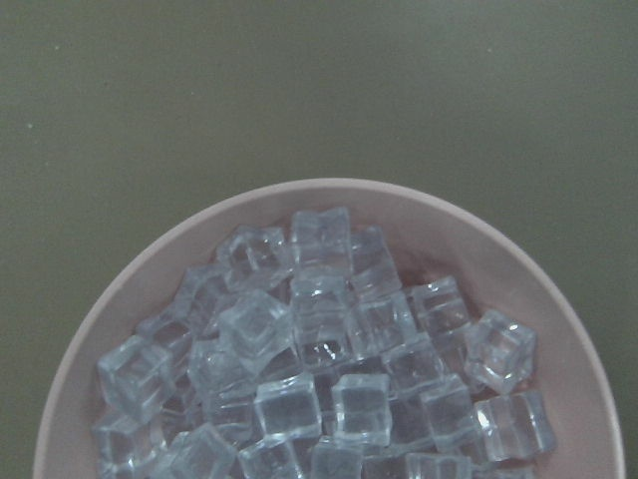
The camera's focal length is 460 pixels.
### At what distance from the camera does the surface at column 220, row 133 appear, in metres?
0.27 m

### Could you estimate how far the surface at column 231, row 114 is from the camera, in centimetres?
27 cm

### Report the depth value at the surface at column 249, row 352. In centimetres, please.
19 cm

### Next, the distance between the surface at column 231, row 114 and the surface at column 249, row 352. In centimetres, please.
15 cm

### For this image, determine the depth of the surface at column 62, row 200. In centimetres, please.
27 cm

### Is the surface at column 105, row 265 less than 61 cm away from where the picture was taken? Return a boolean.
True

